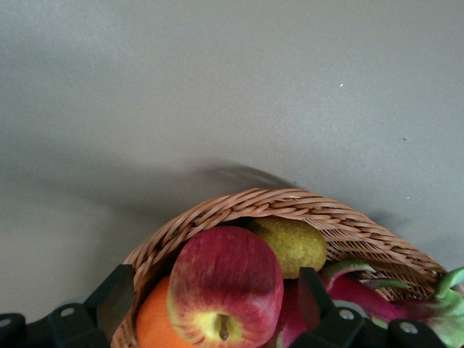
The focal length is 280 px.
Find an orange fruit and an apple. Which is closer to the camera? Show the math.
Orange fruit: pixel (155, 331), depth ≈ 19.0 cm
Apple: pixel (226, 289), depth ≈ 14.5 cm
Compare the depths: 14.5 < 19.0
Closer: apple
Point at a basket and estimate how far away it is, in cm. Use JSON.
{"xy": [353, 235], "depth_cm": 21.7}
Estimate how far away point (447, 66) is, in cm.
24.8
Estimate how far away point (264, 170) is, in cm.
25.1
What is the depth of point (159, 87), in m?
0.221
